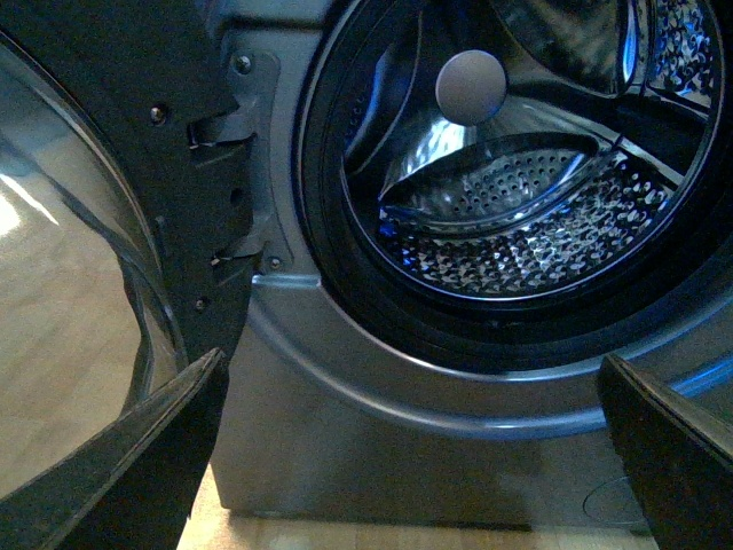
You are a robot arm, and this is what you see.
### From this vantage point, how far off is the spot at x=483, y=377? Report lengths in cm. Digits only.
44

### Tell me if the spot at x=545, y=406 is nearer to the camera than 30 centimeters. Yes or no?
No.

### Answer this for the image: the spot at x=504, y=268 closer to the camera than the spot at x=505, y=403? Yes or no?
No.

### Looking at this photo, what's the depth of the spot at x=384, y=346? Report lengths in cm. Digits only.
42

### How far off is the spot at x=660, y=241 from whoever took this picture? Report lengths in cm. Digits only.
43

